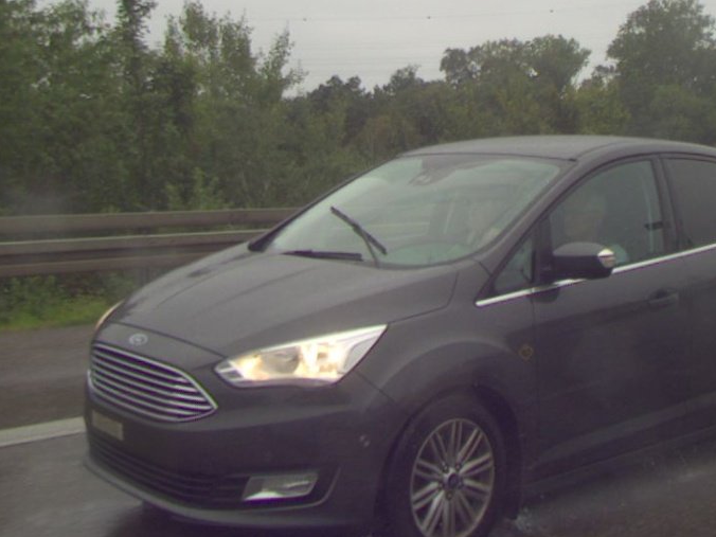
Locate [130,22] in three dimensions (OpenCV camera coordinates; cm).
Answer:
(-440, -459, 2005)

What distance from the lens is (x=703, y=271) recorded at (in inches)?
190

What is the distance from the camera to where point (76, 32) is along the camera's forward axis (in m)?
16.8

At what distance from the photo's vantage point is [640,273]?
4624mm

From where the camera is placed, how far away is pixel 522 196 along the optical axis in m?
5.81

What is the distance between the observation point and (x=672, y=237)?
525 cm

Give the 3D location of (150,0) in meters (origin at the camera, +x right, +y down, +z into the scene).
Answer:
(-4.02, -5.01, 20.05)

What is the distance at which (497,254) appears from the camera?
432cm

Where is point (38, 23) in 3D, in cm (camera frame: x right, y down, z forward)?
(-542, -399, 1755)

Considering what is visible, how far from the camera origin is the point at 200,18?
84.3 feet

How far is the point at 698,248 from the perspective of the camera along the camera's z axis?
196 inches

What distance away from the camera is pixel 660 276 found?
4.76m
